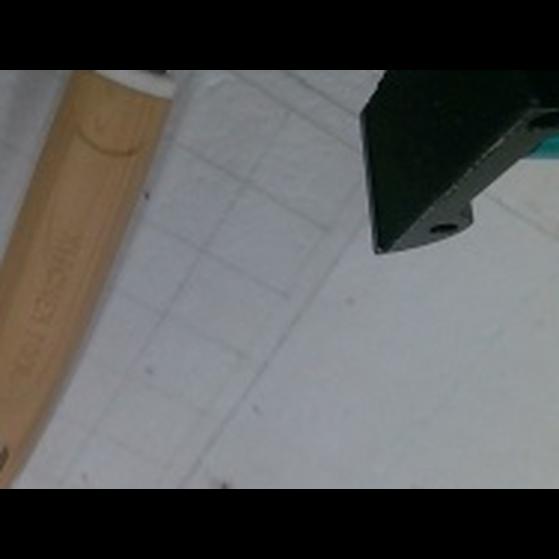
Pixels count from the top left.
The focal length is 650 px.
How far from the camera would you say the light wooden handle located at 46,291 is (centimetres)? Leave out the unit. 13.6
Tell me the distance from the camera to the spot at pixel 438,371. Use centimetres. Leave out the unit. 18.5
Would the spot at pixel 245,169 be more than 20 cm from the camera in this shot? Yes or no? no
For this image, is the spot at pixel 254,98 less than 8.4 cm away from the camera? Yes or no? no
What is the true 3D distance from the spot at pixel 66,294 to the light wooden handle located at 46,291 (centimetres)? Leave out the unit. 0.5
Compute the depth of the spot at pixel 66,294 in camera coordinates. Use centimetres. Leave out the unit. 13.7
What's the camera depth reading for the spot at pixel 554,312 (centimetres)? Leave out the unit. 18.5
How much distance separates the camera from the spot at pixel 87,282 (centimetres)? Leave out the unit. 13.8
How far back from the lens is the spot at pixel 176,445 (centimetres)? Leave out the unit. 17.8
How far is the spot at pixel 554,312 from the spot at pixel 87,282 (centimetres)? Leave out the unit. 12.2
